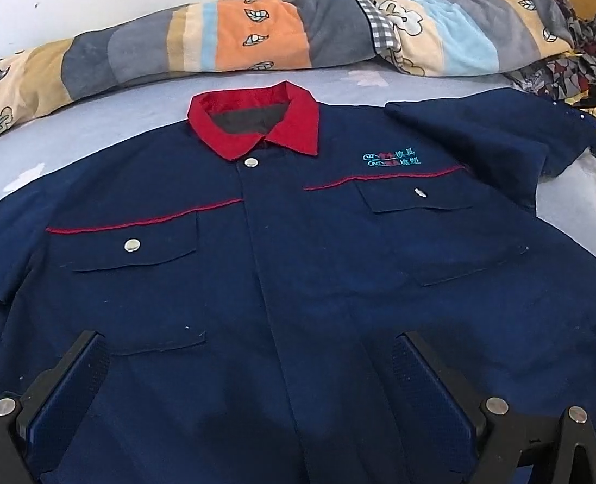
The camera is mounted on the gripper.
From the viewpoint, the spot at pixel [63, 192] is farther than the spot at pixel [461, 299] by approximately 3.5 inches.
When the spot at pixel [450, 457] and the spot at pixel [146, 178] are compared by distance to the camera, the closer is the spot at pixel [450, 457].
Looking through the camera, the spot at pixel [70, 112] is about 20.0 inches away.
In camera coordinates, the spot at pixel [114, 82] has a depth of 20.1 inches.
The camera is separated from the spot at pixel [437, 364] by 3.6 inches.
